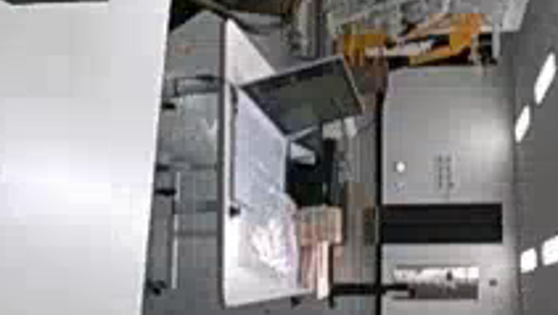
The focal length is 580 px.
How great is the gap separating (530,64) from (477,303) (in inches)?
168.93

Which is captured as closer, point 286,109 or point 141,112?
point 141,112

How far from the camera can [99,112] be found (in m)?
0.585

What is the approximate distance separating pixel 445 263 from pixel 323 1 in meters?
6.293

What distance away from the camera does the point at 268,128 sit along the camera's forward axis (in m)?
1.442

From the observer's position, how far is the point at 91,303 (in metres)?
0.551

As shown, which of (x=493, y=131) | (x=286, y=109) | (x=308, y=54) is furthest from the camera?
(x=493, y=131)

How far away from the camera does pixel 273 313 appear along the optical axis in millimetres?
4305

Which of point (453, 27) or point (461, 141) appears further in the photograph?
point (461, 141)

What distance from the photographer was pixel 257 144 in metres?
1.340

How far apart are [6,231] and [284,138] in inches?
44.13

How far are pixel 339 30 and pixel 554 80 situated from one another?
283.5 centimetres

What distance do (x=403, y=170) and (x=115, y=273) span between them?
1043.1cm

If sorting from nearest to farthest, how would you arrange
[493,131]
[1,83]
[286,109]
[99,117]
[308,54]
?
1. [1,83]
2. [99,117]
3. [286,109]
4. [308,54]
5. [493,131]

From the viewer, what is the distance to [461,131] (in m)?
10.512

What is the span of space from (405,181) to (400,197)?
1.045 feet

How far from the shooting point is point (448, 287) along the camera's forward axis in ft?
32.934

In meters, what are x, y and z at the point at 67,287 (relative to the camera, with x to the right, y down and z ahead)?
(-0.176, 0.112, 0.521)

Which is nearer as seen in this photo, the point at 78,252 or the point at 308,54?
the point at 78,252

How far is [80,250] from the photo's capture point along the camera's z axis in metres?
0.543

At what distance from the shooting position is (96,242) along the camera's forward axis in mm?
567

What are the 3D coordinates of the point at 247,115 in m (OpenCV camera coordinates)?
(-0.061, -0.090, 1.289)

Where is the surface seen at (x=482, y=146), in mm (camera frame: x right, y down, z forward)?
(3824, -215, 10360)
